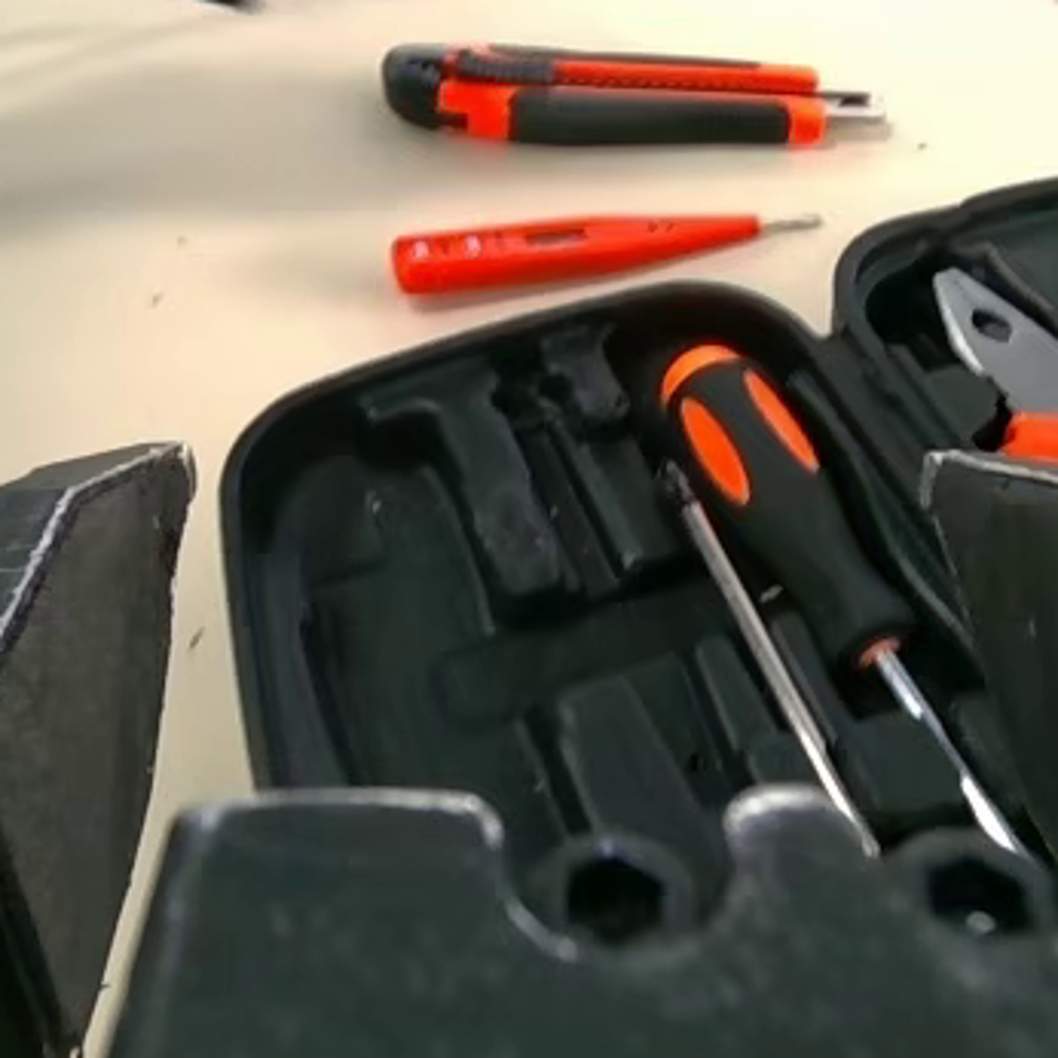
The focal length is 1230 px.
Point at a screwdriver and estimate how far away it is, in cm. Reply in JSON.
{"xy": [518, 255], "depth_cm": 33.3}
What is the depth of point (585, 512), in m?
0.273
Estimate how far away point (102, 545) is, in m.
0.079
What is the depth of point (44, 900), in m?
0.066
